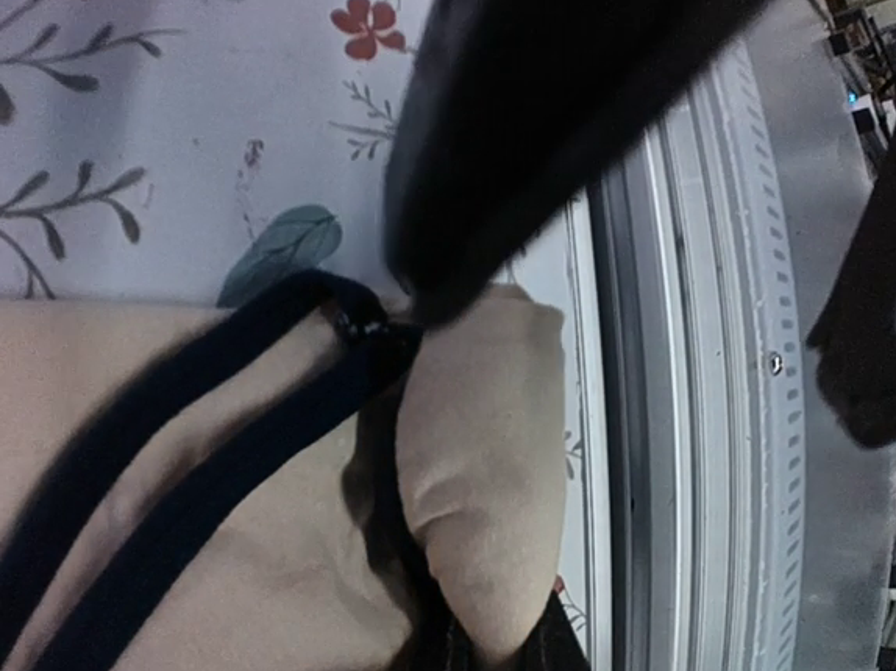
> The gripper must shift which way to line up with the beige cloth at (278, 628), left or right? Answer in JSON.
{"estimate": "left"}
